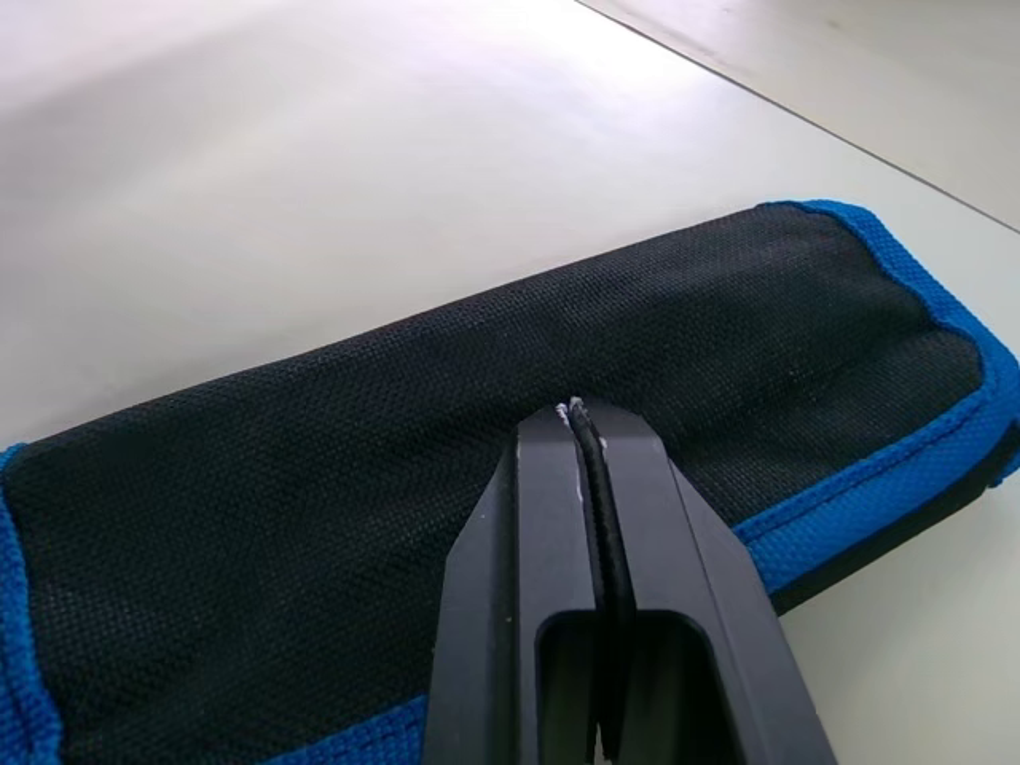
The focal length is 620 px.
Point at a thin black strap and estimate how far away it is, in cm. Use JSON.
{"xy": [600, 526], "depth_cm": 6.4}
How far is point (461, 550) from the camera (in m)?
0.064
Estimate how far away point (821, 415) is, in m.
0.103
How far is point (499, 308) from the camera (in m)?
0.115
